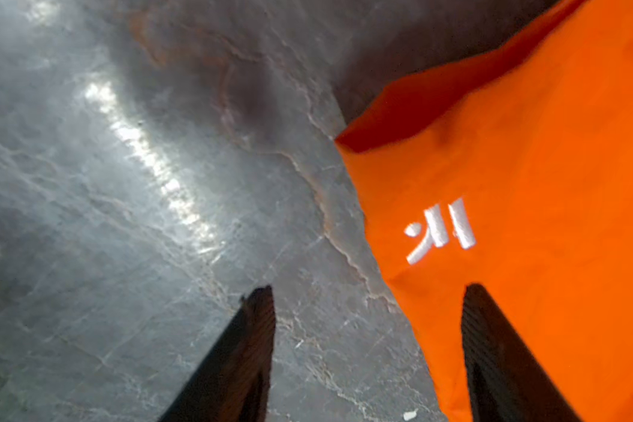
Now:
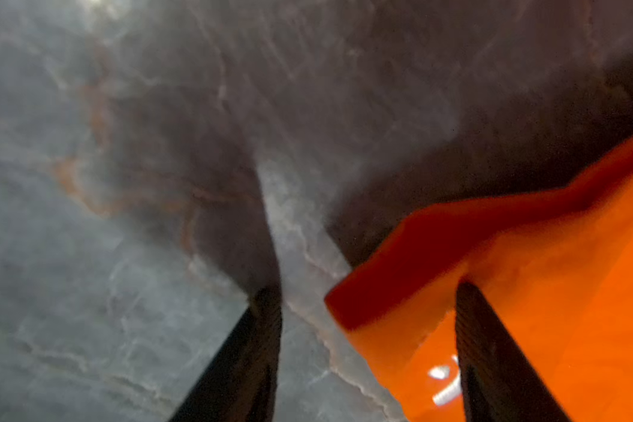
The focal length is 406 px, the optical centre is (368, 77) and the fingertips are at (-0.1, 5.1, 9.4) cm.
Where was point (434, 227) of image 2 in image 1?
[406, 94]
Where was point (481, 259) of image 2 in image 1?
[439, 127]
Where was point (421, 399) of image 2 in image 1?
[397, 259]
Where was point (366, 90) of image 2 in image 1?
out of view
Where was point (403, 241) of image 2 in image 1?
[383, 104]
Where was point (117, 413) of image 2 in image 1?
[149, 267]
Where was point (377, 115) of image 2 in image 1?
out of view
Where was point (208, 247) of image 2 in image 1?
[237, 102]
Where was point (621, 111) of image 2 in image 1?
[534, 8]
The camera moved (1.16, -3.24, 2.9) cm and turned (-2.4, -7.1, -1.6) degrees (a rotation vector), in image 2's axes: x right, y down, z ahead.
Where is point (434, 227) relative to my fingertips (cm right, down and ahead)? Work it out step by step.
Match in image 1: (406, 94)
Lens distortion: small
Corrected for the turn = (406, 94) rotated by (2.4, 7.1, 1.6) degrees = (457, 79)
Parallax in y = 79 - 227 = -148 px
Pixels from centre = 79 - 77 = 2 px
Depth = (focal length * move down - pixels from centre * move ahead) / parallax = (406 * (-3.24) - 2 * 2.9) / (-148) = (-1315.44 - 5.8) / (-148) = -1321.24 / (-148) = 8.9 cm
Right of the camera ≈ 1.5 cm
Down from the camera ≈ 3.1 cm
Offset = (right, down, depth) - fingertips = (1.5, 3.1, 8.9) - (-0.1, 5.1, 9.4) = (1.6, -2.0, -0.5) cm
If I closed now, would that point be between the fingertips? no
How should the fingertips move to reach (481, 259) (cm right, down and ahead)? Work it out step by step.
Match in image 1: (439, 127)
Lens distortion: small
Corrected for the turn = (439, 127) rotated by (2.4, 7.1, 1.6) degrees = (491, 114)
Parallax in y = 114 - 259 = -145 px
Pixels from centre = 114 - 77 = 37 px
Depth = (focal length * move down - pixels from centre * move ahead) / parallax = (406 * (-3.24) - 37 * 2.9) / (-145) = (-1315.44 - 107.3) / (-145) = -1422.74 / (-145) = 9.8 cm
Right of the camera ≈ 2.8 cm
Down from the camera ≈ 4.1 cm
Offset = (right, down, depth) - fingertips = (2.8, 4.1, 9.8) - (-0.1, 5.1, 9.4) = (2.9, -1.0, 0.4) cm
If I closed now, would that point be between the fingertips? maybe
